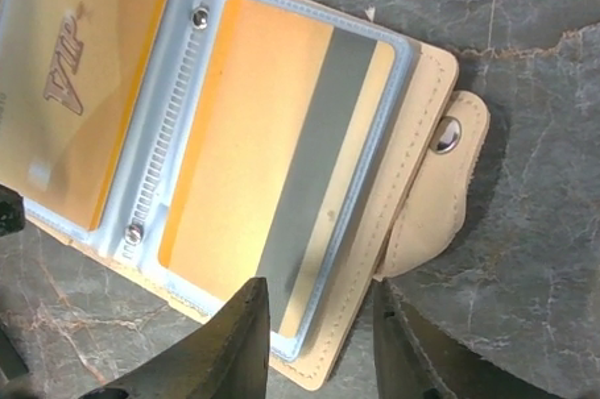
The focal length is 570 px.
L/R of the orange-gold credit card at (71, 52) w.r.t. gripper: Left
lateral move to align with the card holder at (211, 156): Left: 3.2cm
